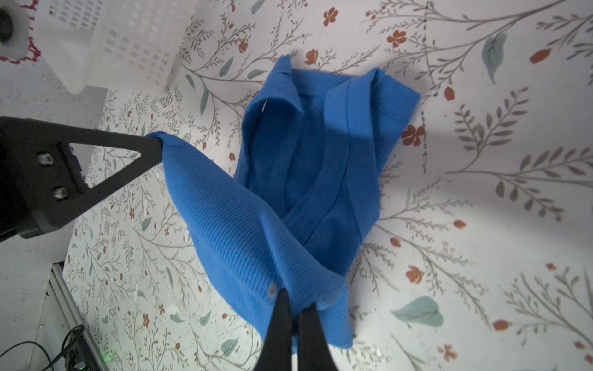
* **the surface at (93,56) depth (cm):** 25.1
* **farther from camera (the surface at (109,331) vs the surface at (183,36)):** surface at (109,331)
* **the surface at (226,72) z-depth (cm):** 28.2
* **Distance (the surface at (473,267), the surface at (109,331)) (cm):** 54.7
